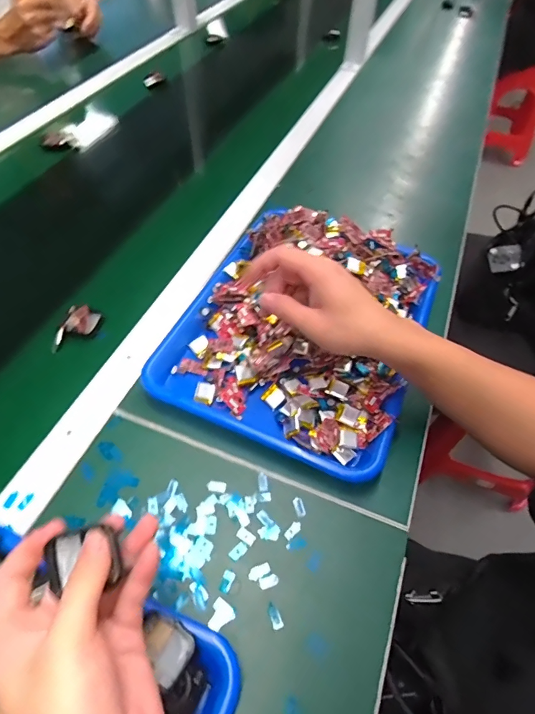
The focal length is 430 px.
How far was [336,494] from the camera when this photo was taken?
0.393 m

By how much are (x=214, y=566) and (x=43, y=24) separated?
100.3 cm

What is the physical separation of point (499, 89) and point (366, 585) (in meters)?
2.175

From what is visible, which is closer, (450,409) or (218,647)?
(218,647)

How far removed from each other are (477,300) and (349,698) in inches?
24.87

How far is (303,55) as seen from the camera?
1.830 meters

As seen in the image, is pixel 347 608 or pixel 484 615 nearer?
pixel 347 608

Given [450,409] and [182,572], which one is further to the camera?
[450,409]

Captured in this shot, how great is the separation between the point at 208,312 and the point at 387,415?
0.719 feet

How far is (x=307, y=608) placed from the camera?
33.8 centimetres

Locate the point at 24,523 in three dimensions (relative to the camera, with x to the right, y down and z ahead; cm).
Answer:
(-20.3, 13.8, 36.4)

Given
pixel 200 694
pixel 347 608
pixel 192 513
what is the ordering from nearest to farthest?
1. pixel 200 694
2. pixel 347 608
3. pixel 192 513

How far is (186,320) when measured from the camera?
18.55 inches

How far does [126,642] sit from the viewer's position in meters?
0.247

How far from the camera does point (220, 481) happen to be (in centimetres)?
39.4

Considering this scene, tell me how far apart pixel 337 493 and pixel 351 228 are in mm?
331

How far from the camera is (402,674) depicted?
1.220 feet

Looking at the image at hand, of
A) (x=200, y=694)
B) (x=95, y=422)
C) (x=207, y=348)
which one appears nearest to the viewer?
(x=200, y=694)

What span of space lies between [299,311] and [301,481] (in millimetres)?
157

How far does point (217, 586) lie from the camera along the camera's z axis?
344 mm

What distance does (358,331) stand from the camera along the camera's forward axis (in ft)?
1.161

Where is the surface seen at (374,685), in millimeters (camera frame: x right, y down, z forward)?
(76, 233, 304)

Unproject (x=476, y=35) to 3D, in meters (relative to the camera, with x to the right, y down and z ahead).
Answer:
(0.639, -0.985, 1.288)
